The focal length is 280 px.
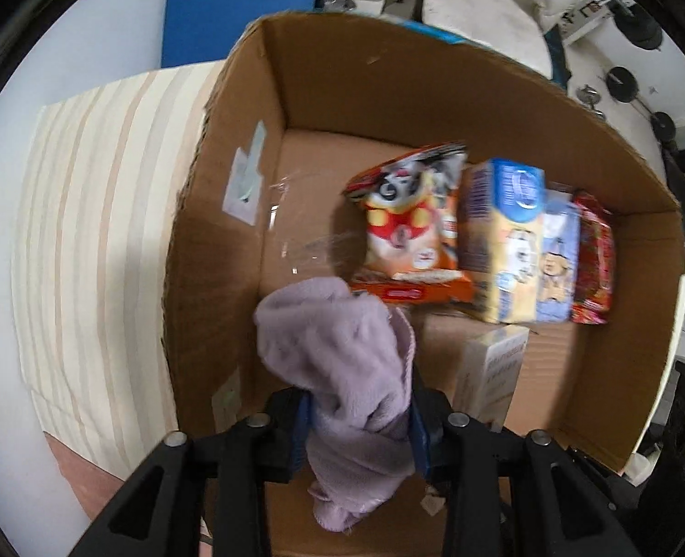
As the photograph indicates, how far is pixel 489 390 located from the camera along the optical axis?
12.1 centimetres

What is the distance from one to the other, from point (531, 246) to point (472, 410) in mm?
96

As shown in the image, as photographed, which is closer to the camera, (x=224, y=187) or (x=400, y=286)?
(x=224, y=187)

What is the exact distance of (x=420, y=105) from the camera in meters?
0.129

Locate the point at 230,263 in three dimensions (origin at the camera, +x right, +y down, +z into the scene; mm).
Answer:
(-54, -8, 128)

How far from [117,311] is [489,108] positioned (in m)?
0.303

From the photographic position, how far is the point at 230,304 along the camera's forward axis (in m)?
0.135

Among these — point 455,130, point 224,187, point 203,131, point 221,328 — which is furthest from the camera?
point 455,130

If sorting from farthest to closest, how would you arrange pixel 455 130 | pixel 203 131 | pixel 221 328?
pixel 455 130
pixel 221 328
pixel 203 131

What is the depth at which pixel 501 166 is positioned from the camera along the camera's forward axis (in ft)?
0.419

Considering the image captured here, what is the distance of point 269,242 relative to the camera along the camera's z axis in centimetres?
18.1

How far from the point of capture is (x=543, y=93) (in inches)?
3.37

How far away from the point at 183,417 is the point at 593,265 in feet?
0.948

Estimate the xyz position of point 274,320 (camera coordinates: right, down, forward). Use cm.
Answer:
(-2.5, 1.5, 9.9)

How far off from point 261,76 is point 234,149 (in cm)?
3.9

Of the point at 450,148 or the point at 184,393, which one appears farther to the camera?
the point at 450,148

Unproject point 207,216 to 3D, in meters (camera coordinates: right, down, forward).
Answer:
(-0.052, -0.024, 0.097)

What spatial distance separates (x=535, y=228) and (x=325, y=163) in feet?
0.455

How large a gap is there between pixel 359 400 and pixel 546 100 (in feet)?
0.517

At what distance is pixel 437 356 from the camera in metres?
0.198

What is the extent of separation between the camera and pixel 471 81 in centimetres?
9.8

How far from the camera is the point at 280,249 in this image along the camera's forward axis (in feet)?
0.598

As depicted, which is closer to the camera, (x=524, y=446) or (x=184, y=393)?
(x=524, y=446)
